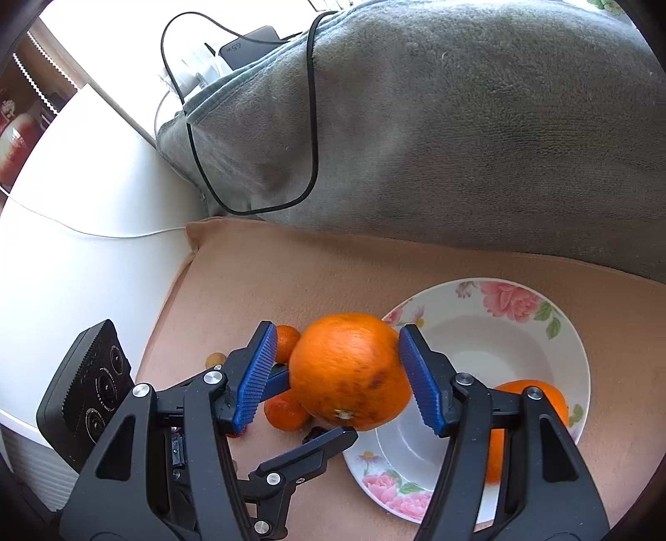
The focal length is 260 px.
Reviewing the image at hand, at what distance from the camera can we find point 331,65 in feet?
0.355

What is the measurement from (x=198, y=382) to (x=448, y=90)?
148 mm

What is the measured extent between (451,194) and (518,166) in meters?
0.045

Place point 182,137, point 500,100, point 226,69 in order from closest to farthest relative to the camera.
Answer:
point 500,100, point 226,69, point 182,137

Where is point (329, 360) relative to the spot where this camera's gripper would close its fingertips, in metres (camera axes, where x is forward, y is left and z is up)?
(-0.019, 0.004, -0.008)

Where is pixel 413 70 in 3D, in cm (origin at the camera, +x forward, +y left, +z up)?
(8.6, -3.5, 8.5)

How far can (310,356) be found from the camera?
11.5cm

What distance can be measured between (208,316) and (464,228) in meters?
0.334

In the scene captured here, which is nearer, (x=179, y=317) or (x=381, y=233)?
(x=381, y=233)

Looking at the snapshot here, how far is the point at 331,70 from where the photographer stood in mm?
111

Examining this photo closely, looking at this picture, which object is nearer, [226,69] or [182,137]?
[226,69]

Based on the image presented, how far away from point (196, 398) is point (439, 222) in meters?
0.162

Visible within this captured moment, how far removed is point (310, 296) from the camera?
0.861 ft

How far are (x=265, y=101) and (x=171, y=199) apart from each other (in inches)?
12.89

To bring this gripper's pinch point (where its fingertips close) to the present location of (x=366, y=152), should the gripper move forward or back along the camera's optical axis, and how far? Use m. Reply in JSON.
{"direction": "forward", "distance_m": 0.019}

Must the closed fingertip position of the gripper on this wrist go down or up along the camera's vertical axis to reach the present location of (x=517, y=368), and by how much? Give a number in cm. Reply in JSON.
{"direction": "down", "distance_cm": 3.8}

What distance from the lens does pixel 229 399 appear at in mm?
68

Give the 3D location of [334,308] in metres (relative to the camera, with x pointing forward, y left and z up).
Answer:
(0.242, 0.001, -0.043)

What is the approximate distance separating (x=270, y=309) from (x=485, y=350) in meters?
0.222

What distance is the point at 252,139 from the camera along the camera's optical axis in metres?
0.178

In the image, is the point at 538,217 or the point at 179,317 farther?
the point at 179,317

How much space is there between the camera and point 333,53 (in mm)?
102

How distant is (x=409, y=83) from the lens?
3.66 inches

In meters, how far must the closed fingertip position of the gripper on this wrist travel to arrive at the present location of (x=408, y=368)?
0.043

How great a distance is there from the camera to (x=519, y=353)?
137 mm

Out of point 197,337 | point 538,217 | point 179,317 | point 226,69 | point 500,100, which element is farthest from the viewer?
point 179,317

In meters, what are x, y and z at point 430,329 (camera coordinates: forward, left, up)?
(0.174, -0.069, -0.049)
